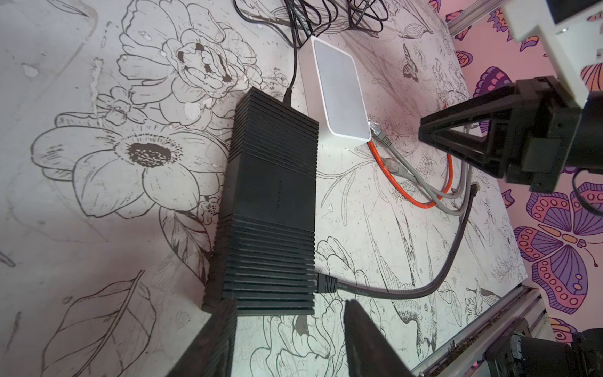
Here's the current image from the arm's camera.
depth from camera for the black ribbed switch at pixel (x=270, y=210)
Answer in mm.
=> 154 mm.
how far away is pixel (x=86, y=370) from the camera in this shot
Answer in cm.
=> 10.5 cm.
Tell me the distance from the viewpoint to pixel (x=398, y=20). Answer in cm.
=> 47.6 cm.
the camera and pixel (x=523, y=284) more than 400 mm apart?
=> Yes.
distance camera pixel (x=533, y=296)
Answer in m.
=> 0.571 m.
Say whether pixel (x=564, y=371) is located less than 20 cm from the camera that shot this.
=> No.
